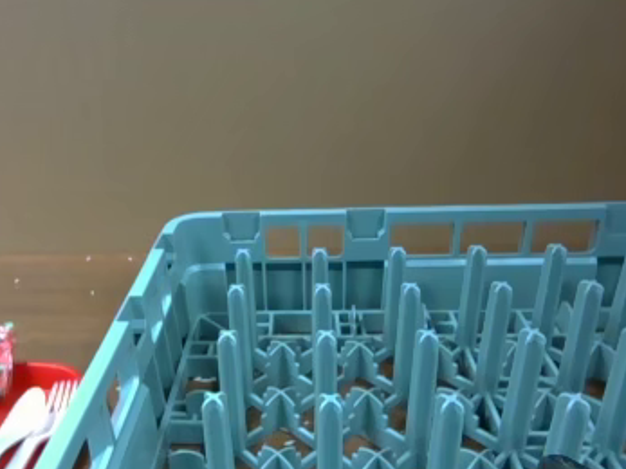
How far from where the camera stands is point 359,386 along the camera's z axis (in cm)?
41.4

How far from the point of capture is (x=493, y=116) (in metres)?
0.588

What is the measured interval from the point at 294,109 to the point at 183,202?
152 millimetres

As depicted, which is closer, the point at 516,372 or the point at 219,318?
the point at 516,372

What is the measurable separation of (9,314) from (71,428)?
33.5 centimetres

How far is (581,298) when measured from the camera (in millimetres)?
387

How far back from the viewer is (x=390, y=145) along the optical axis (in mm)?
596

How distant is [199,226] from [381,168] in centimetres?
22.9

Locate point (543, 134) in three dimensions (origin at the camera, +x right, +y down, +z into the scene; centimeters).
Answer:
(22.1, -9.6, 59.6)

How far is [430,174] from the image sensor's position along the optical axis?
0.608 metres

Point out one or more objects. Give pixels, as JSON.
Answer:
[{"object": "fork", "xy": [58, 406]}]

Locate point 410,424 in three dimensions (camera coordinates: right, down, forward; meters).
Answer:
(0.056, 0.110, 0.340)

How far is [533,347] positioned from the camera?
12.48 inches

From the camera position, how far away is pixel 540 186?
617 mm

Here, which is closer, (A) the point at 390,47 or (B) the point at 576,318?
(B) the point at 576,318

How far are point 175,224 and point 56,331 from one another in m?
0.159

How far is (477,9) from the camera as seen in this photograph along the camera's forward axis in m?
0.551

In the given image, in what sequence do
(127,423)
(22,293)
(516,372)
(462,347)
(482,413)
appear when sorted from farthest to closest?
(22,293) > (462,347) > (482,413) > (516,372) > (127,423)
